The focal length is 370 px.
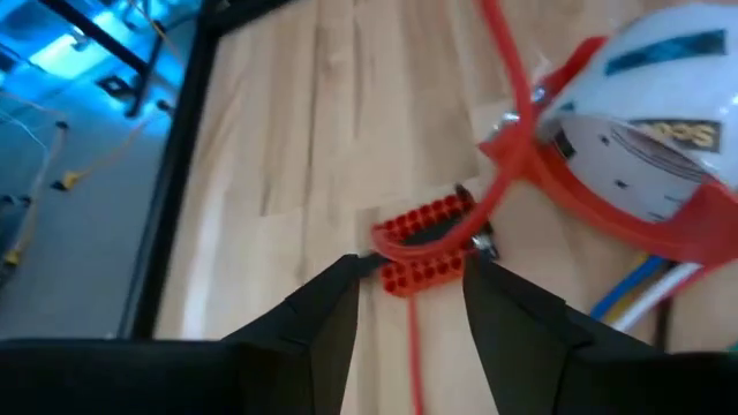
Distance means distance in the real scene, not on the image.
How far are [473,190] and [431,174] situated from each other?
1.22 inches

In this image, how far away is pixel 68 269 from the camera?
1948 millimetres

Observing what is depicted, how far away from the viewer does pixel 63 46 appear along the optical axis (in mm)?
3239

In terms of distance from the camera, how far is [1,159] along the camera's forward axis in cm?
292.9

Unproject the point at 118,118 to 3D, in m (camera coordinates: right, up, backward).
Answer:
(-1.627, 0.595, -2.363)

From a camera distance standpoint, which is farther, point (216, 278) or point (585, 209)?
point (216, 278)

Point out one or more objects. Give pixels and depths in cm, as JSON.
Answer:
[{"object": "red comb-like clip", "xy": [422, 274], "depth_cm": 20.7}]

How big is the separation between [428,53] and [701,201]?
8.14 inches

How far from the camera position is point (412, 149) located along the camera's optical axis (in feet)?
0.862

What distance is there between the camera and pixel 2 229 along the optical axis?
94.74 inches

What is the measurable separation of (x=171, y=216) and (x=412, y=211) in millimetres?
240

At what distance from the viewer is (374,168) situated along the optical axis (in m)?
0.270

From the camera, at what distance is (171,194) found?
35.0 cm

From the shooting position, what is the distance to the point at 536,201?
0.690ft

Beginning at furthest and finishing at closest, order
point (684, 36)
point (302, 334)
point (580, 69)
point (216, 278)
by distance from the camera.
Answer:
point (216, 278) → point (580, 69) → point (684, 36) → point (302, 334)

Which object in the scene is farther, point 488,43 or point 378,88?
point 378,88

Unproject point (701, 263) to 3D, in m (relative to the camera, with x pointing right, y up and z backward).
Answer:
(0.134, -0.021, -0.150)

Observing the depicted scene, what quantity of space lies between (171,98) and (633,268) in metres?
2.493
